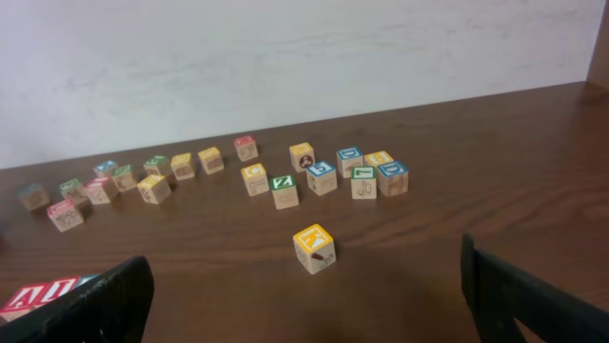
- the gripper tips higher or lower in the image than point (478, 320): Higher
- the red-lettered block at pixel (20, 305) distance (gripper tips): 0.333m
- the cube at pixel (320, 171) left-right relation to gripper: Right
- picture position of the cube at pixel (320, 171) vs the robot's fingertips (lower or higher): Higher
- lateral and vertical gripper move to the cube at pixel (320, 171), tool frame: 0.022m right; 0.098m down
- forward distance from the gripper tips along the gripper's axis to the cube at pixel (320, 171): 0.292m
